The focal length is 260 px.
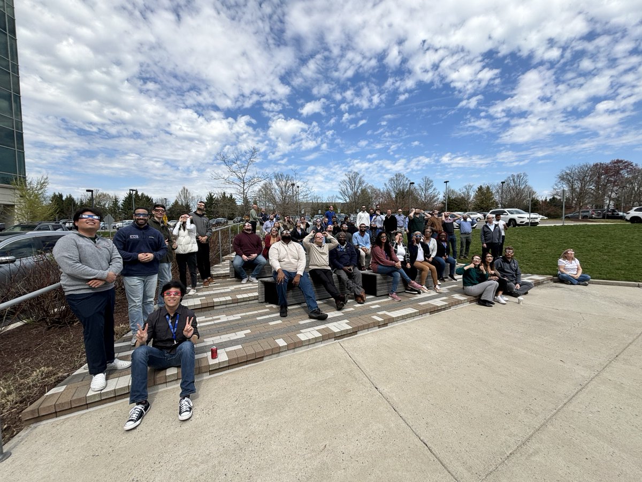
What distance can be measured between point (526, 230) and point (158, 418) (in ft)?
66.7

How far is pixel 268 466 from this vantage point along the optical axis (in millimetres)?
1854

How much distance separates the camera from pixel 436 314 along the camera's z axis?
15.8ft

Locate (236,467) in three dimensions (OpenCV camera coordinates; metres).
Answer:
(-0.60, 1.59, 1.84)

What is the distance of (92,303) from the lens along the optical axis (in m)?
2.64

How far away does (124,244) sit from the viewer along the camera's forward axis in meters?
3.50

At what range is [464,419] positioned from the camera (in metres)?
2.25

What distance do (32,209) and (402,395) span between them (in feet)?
101

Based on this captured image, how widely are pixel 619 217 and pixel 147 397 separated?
4769 cm

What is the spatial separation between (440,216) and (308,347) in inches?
275

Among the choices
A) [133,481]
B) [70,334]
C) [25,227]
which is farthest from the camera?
[25,227]

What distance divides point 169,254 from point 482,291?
6.10m

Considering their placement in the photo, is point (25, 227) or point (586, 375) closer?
point (586, 375)

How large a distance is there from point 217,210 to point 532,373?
49359mm

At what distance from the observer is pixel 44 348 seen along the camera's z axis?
11.6ft

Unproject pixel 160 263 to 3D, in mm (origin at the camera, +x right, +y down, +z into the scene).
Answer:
(-2724, 378, 4457)

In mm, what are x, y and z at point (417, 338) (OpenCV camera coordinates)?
(1395, 1418, 3807)

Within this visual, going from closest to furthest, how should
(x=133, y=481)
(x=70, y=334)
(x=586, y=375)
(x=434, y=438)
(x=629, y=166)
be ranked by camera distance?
(x=133, y=481), (x=434, y=438), (x=586, y=375), (x=70, y=334), (x=629, y=166)

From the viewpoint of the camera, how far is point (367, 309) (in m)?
4.82

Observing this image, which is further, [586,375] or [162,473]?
[586,375]

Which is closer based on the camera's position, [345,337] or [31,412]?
[31,412]

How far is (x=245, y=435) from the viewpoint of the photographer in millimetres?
2121

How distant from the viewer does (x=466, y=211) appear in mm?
47031
